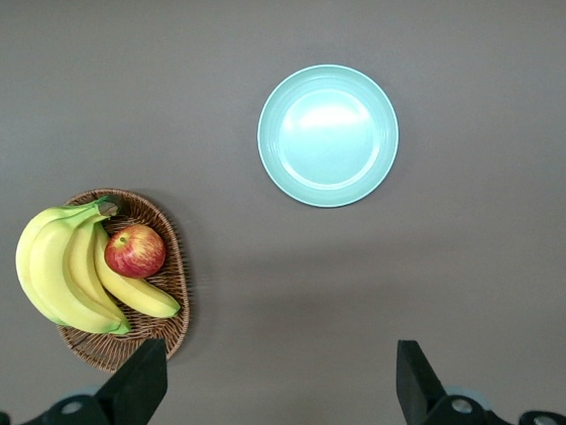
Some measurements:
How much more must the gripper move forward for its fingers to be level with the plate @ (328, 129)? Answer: The approach-axis offset between the TCP and the plate @ (328, 129) is 0.415 metres.
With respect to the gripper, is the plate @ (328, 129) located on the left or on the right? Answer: In this image, the plate @ (328, 129) sits on the gripper's right.
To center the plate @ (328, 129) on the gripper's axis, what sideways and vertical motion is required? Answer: In the gripper's frame, pointing the fingers straight at the plate @ (328, 129) calls for a shift of 0.039 metres right and 0.128 metres up.
